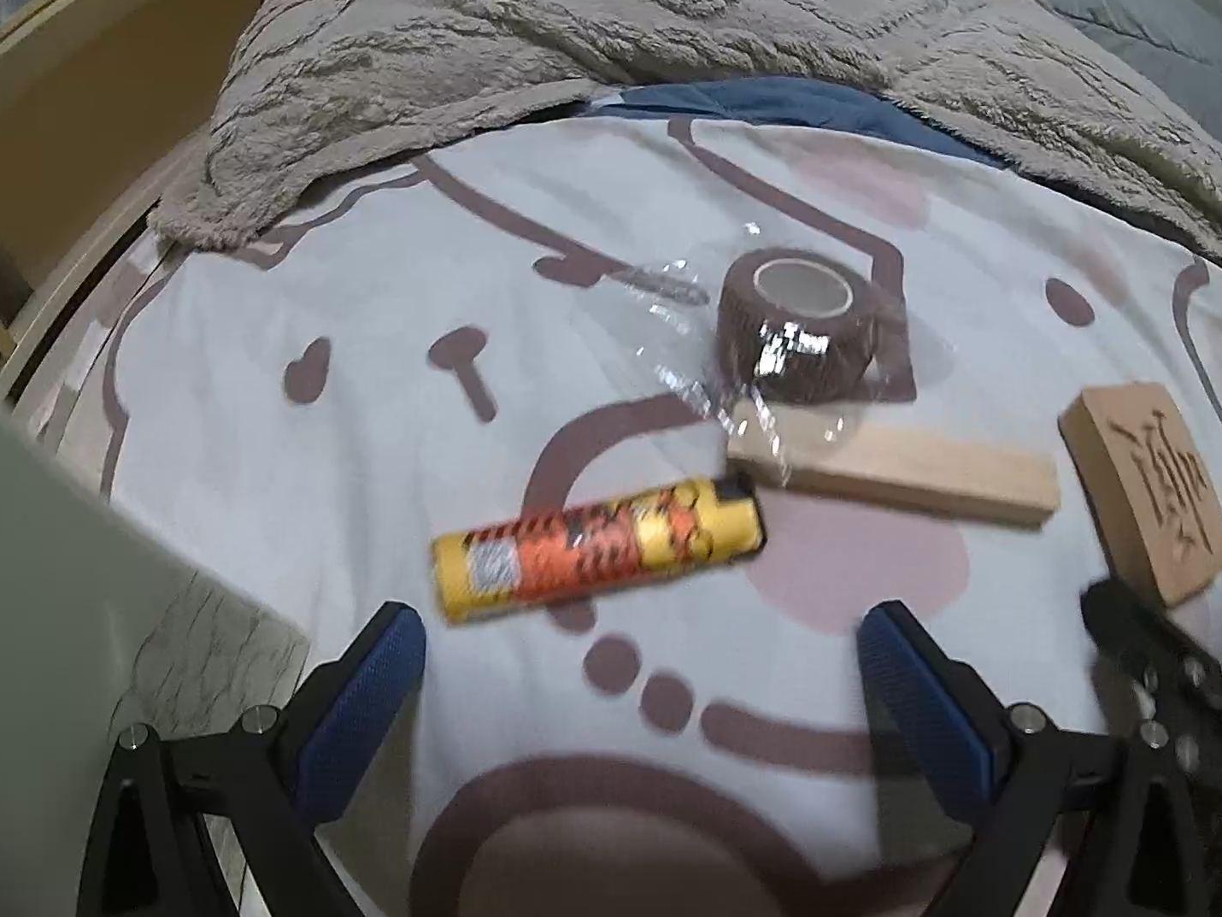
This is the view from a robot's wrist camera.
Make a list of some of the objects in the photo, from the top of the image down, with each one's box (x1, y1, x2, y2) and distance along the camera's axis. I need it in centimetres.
brown tape roll: [717, 248, 877, 404], 13.0 cm
wooden block: [728, 403, 1060, 526], 12.0 cm
yellow orange lighter: [432, 473, 766, 623], 11.7 cm

